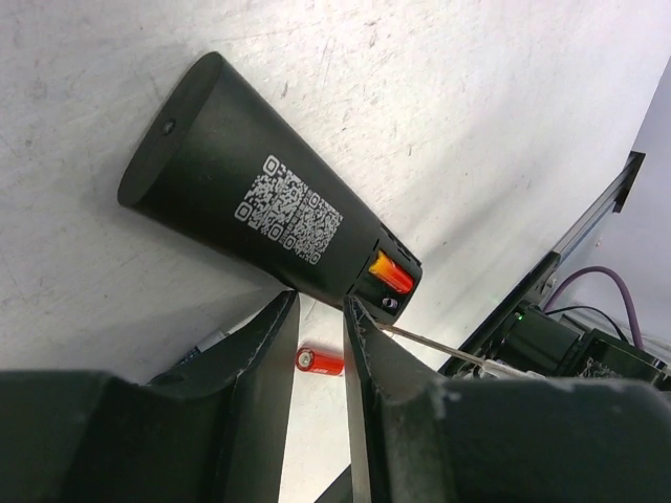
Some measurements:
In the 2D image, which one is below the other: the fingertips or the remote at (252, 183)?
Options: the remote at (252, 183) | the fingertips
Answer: the fingertips
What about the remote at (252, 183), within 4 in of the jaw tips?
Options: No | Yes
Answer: Yes
